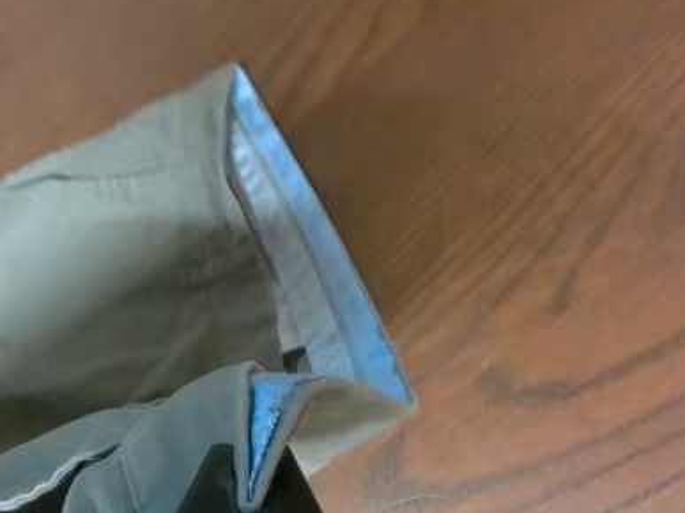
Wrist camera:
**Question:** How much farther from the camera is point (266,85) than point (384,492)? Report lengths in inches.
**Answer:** 2.6

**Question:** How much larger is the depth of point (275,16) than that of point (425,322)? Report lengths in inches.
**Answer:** 2.3

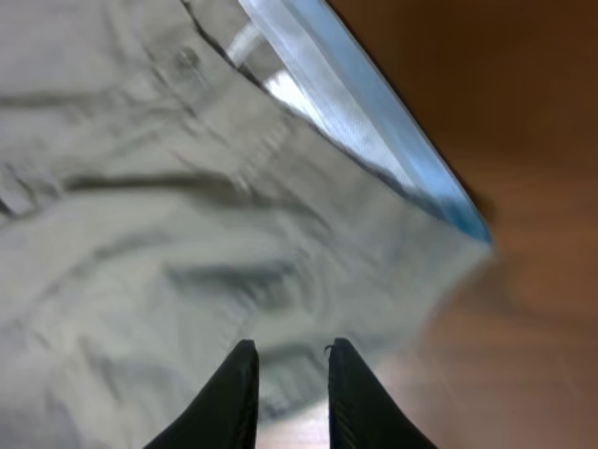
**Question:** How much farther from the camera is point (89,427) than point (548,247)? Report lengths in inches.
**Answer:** 3.0

